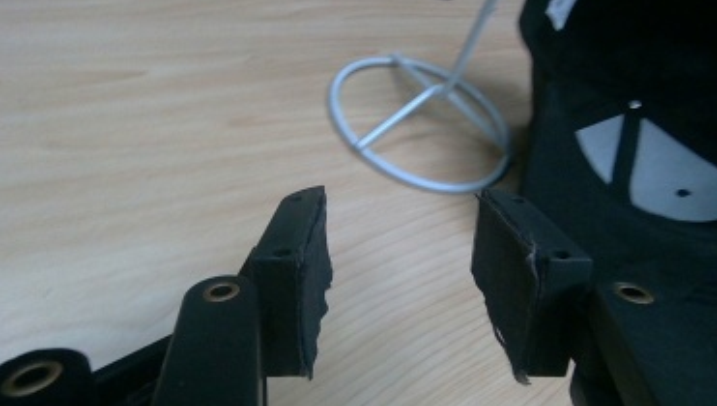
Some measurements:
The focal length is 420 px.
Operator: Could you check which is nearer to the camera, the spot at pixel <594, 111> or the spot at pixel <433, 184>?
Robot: the spot at pixel <433, 184>
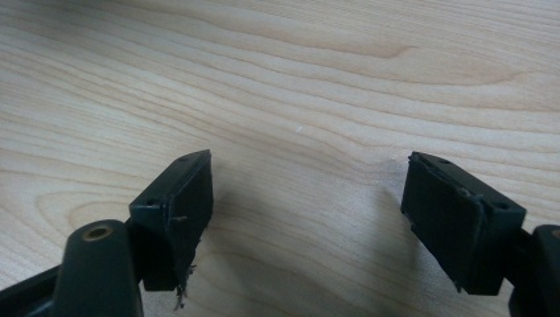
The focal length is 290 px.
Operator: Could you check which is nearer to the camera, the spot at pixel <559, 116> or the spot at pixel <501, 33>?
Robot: the spot at pixel <559, 116>
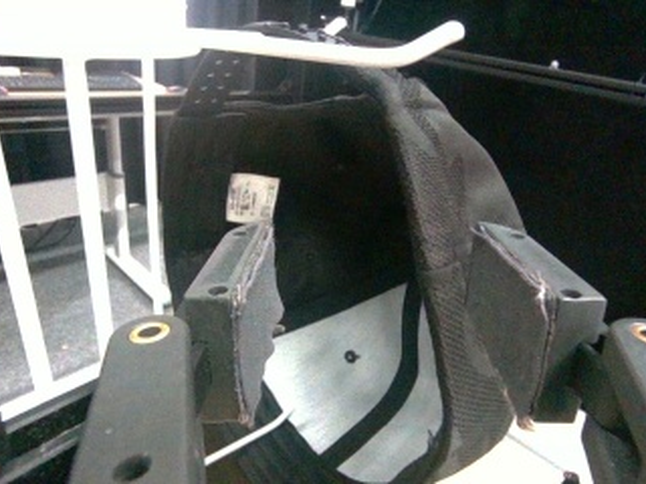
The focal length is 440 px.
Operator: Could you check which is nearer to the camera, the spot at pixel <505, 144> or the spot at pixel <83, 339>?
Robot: the spot at pixel <505, 144>
